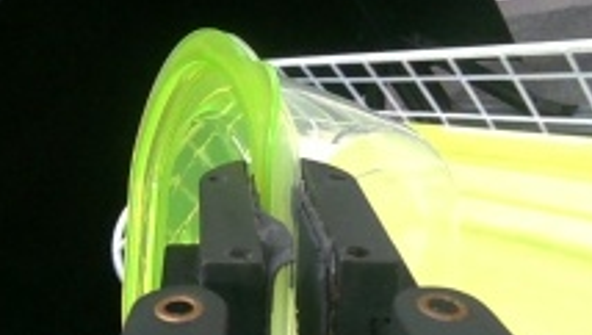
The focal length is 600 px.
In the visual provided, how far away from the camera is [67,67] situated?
1142mm

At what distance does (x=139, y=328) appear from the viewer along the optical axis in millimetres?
70

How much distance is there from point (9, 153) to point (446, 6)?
979 mm

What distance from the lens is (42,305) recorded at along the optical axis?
118.7 cm

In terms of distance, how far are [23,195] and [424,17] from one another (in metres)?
0.97

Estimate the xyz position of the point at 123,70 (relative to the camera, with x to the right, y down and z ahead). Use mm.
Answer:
(-358, -200, 1210)

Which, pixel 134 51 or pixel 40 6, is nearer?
pixel 40 6

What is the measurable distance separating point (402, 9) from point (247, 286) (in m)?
1.45

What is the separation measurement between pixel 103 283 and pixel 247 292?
126.7 centimetres

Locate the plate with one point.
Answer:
[200,139]

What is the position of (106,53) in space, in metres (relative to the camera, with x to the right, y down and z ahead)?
(-0.385, -0.230, 1.186)

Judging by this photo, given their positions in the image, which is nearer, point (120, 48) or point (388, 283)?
point (388, 283)

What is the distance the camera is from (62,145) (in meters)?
1.16

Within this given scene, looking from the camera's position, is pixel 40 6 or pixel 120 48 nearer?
pixel 40 6

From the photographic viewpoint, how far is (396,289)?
0.08m

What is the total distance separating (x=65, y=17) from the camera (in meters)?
1.12

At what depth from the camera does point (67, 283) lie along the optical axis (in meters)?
1.21

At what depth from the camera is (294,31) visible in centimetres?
144.2
